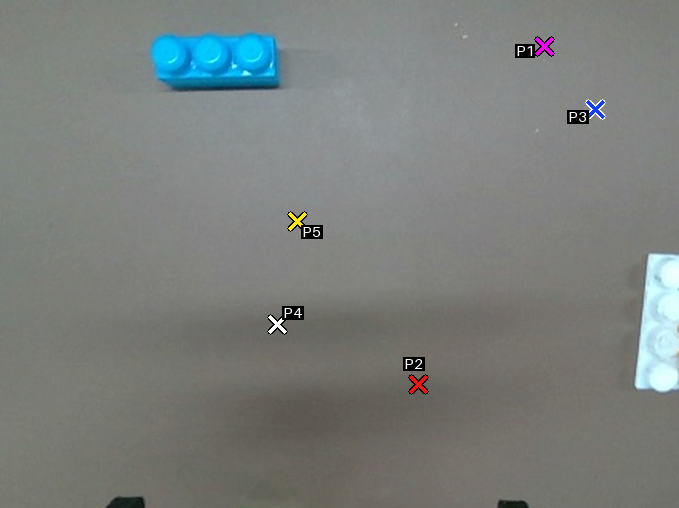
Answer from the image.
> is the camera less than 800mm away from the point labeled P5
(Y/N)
Y.
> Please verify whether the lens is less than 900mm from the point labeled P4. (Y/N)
Y.
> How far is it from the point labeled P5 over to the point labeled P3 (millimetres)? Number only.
279
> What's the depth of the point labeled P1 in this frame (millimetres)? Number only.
515
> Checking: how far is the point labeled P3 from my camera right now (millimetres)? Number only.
520
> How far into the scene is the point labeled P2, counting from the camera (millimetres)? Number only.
544
